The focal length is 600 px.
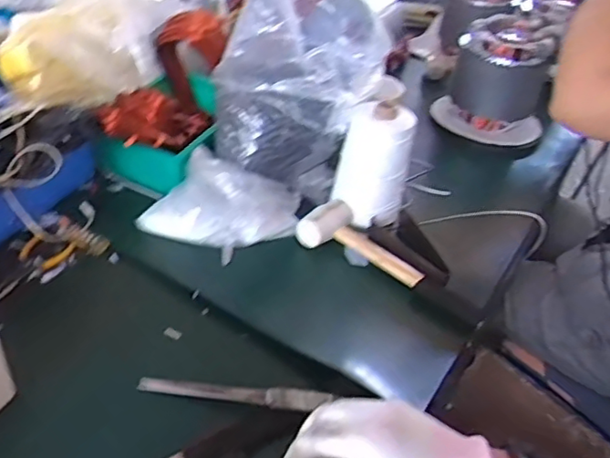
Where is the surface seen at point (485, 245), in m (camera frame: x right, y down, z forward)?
(0.284, 0.027, 0.951)

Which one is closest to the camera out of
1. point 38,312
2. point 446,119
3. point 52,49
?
point 38,312

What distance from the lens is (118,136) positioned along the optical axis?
0.805 m

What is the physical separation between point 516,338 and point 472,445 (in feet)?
2.428

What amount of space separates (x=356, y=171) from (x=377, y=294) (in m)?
0.171

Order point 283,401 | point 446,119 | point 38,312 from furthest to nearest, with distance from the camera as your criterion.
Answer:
point 446,119 → point 38,312 → point 283,401

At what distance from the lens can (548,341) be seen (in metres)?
1.071

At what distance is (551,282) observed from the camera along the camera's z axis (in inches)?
42.21

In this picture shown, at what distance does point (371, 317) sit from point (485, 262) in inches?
10.04

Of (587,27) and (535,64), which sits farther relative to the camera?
(535,64)

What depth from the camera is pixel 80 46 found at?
913 millimetres

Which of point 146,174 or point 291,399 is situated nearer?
point 291,399

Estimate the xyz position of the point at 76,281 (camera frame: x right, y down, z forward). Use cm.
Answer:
(-29.0, 6.7, 74.4)

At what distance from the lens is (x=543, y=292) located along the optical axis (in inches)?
42.19

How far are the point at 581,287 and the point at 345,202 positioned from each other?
462mm

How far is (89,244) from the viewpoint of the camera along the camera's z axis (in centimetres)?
76.4

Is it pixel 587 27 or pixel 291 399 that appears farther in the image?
pixel 587 27

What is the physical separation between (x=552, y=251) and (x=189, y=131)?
0.760 metres

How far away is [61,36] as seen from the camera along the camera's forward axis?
904mm

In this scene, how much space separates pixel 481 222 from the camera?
950mm

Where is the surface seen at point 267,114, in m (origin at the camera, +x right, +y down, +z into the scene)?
(-0.050, -0.152, 0.791)

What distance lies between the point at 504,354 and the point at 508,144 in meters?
0.399

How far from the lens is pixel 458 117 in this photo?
3.742ft
